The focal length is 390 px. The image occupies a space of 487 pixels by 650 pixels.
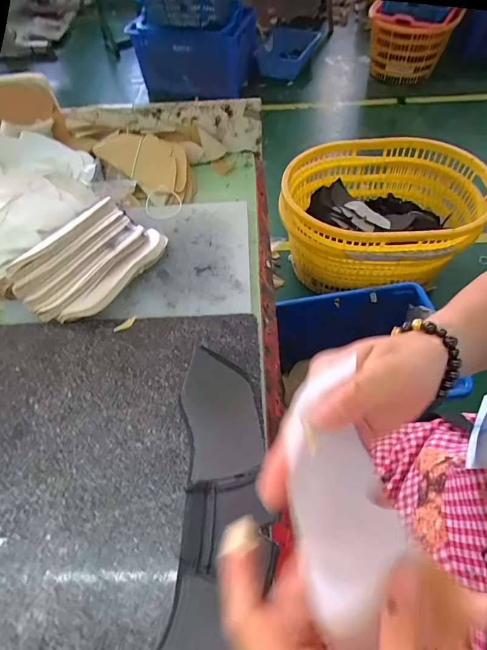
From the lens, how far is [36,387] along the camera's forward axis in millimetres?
406

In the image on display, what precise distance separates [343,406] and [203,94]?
2.618 metres

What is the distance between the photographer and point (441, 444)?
40.0 centimetres

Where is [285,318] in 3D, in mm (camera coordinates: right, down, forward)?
(95, -16, 877)

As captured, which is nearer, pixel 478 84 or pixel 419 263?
pixel 419 263

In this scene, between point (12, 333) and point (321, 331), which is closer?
point (12, 333)

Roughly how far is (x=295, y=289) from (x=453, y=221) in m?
0.597

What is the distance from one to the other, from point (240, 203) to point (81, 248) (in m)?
0.223

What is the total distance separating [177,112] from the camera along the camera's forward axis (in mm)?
614

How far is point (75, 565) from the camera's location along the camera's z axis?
12.28 inches

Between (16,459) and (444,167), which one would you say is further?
(444,167)

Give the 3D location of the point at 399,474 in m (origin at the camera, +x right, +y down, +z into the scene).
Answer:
(0.167, 0.159, 0.413)

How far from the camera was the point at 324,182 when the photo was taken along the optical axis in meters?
1.417

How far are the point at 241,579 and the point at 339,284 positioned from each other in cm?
117.3

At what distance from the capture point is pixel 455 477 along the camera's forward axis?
0.287m

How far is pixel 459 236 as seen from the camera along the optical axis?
107.2 cm

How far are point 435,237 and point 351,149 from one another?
46.3 cm

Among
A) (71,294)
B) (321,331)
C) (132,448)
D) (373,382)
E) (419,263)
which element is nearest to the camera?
(373,382)

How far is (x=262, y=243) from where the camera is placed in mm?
549

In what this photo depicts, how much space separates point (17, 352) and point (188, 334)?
0.630 ft

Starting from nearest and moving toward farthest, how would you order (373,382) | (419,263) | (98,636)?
(373,382), (98,636), (419,263)

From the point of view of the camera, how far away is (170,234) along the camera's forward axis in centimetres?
52.5

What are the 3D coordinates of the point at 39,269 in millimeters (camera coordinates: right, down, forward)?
(-228, -62, 433)
